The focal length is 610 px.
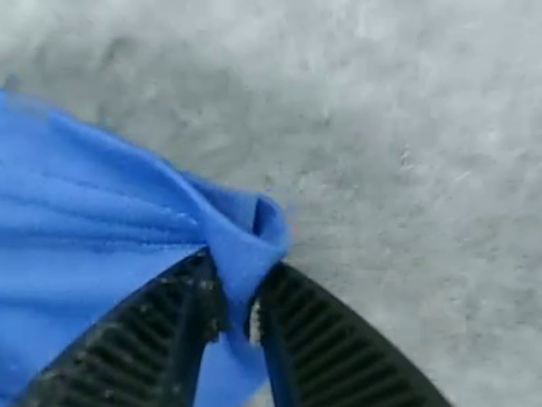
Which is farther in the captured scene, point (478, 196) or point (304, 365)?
point (478, 196)

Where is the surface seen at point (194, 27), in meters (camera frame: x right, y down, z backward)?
(-0.018, -0.041, -0.143)

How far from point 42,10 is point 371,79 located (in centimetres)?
7.9

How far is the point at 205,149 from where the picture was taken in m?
0.151

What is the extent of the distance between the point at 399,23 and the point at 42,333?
11.0 centimetres

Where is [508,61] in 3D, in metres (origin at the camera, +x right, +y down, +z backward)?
(0.056, -0.033, -0.144)

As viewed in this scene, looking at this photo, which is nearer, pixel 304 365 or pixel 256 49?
pixel 304 365

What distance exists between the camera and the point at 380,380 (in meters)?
0.094

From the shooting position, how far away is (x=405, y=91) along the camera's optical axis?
5.74 inches

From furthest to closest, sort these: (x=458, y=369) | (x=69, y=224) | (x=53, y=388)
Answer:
(x=458, y=369), (x=69, y=224), (x=53, y=388)

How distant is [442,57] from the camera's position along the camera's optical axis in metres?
0.144

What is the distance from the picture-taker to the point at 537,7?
14.1 cm

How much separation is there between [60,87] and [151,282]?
5.9cm

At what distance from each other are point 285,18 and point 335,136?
0.100 feet

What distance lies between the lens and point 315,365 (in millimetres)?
100

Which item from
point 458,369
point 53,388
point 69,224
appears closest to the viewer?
point 53,388

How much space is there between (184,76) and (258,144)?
0.024m

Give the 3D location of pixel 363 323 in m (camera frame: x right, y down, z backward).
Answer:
(0.016, 0.021, -0.107)

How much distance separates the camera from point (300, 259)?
0.517 ft

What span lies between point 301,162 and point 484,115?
0.045 meters

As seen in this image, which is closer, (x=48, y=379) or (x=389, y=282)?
(x=48, y=379)

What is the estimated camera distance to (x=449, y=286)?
0.523 ft

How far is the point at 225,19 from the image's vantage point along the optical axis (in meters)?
0.143
